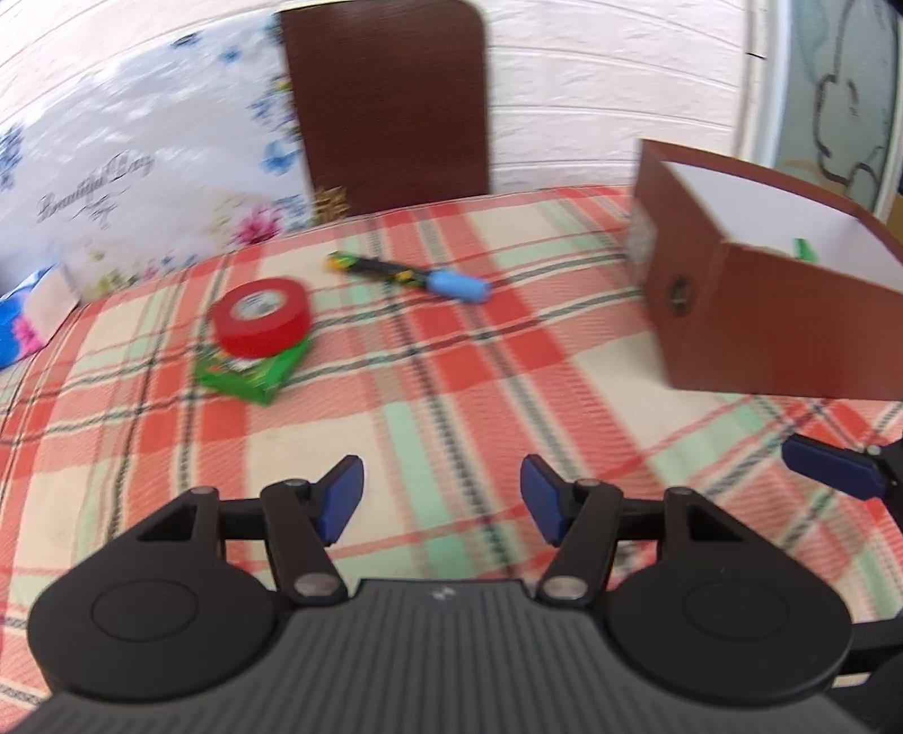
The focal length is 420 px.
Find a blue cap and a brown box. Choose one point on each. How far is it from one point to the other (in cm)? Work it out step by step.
Blue cap: pixel (450, 284), depth ≈ 30.4 cm
Brown box: pixel (744, 317), depth ≈ 18.5 cm
Gap across the image ≈ 16.2 cm
Depth gap = 30.4 - 18.5 = 11.9 cm
Total distance = sqrt(gap across the image^2 + depth gap^2) = sqrt(16.2^2 + 11.9^2) = 20.1 cm
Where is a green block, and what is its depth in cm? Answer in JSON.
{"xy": [255, 380], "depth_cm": 23.6}
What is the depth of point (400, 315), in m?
0.30
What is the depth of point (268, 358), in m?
0.25
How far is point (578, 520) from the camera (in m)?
0.08
